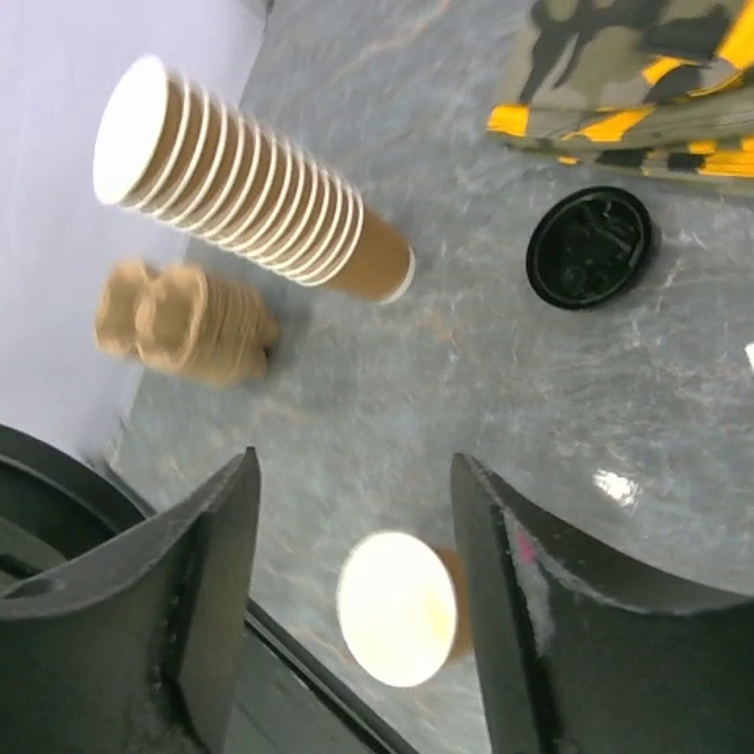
(1) Which one is closer to the lens, the black lid at x=591, y=244 or the cup at x=402, y=589, in this image?
Solution: When the black lid at x=591, y=244 and the cup at x=402, y=589 are compared by distance to the camera, the closer is the cup.
(2) Please check if the black lid at x=591, y=244's width goes beyond 0.15 metres. (yes/no)
Solution: No.
(3) If you measured straight from the cup at x=402, y=589 to the black lid at x=591, y=244 with a ruler, what would you get?
Solution: The direct distance between the cup at x=402, y=589 and the black lid at x=591, y=244 works out to 0.272 metres.
